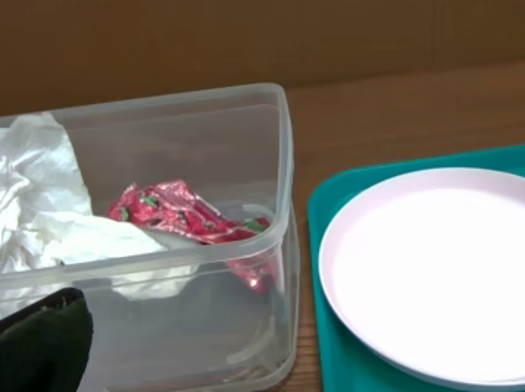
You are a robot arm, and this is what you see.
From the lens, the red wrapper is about 353 mm away.
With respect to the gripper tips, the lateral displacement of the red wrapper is 116 mm to the left.
